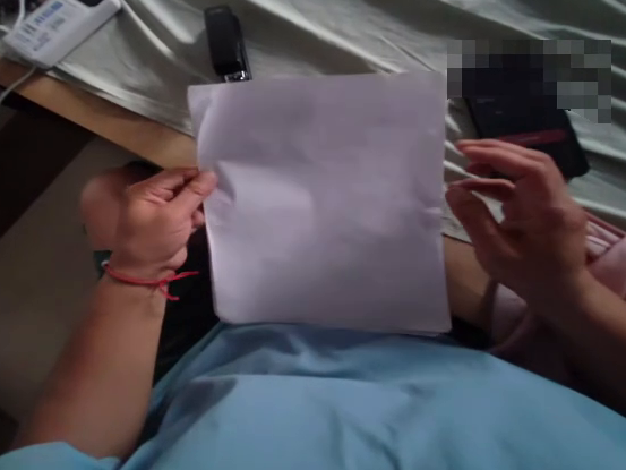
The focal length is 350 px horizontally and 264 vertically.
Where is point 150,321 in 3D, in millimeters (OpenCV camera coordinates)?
(-137, 93, 303)

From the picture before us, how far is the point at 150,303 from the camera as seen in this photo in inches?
11.61

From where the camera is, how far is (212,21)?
1.038 feet

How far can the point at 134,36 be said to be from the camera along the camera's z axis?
0.358 meters

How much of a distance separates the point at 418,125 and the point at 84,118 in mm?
379

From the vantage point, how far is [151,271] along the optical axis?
0.271m

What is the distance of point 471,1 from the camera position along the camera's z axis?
0.340 metres

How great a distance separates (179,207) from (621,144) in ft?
1.315

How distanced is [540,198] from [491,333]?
0.183m

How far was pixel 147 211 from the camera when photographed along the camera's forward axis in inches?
10.20

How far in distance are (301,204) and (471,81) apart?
23.8cm

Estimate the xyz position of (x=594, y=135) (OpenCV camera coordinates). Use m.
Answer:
(0.257, -0.122, 0.338)

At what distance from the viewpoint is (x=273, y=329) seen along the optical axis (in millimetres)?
357

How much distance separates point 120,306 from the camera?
27.8 centimetres

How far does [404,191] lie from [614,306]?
0.169 meters

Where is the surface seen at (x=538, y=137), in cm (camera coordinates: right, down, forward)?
(20.8, -12.0, 33.8)

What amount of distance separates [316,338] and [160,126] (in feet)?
1.075

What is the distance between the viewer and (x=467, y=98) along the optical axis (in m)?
0.341
